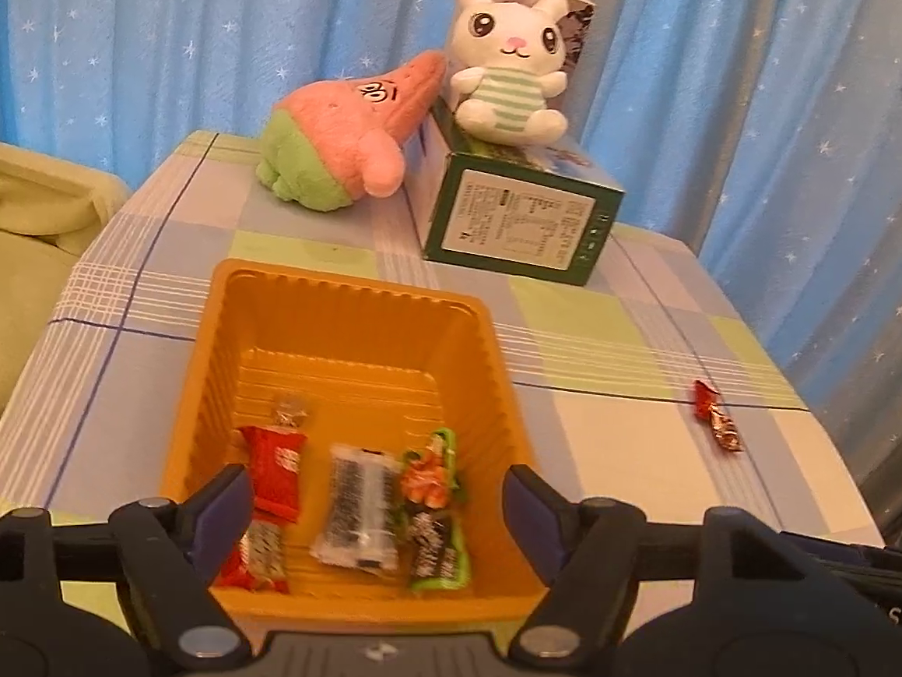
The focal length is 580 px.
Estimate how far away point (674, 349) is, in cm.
60.1
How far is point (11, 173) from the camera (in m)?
0.982
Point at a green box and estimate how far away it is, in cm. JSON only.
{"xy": [531, 212], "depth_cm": 59.3}
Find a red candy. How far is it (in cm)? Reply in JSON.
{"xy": [272, 447], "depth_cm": 35.7}
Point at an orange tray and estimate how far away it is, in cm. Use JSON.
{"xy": [384, 363], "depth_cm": 47.4}
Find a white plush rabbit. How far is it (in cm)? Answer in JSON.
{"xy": [510, 47], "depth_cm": 53.0}
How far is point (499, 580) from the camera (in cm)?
31.7
